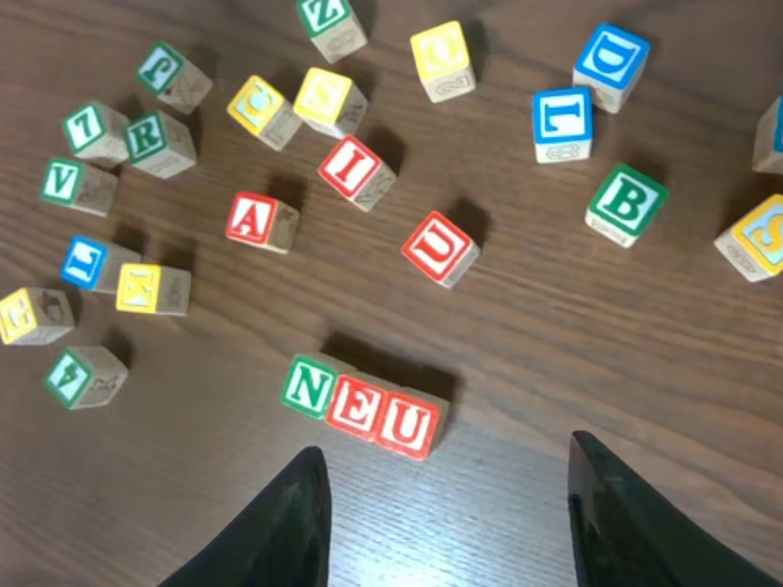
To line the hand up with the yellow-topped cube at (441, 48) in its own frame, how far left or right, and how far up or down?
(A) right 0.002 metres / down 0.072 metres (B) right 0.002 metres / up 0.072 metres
(B) right 0.002 metres / up 0.072 metres
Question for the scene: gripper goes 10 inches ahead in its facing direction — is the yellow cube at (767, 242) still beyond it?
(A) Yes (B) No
(B) No
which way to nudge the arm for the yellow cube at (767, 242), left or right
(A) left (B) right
(B) right
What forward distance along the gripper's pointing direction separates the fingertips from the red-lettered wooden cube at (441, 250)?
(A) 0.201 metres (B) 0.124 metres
(A) 0.201 metres
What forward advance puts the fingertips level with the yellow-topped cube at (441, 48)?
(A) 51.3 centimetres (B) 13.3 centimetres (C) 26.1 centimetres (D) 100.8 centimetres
(C) 26.1 centimetres
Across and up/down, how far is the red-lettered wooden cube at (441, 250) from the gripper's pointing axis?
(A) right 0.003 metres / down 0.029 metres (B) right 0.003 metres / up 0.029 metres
(A) right 0.003 metres / down 0.029 metres
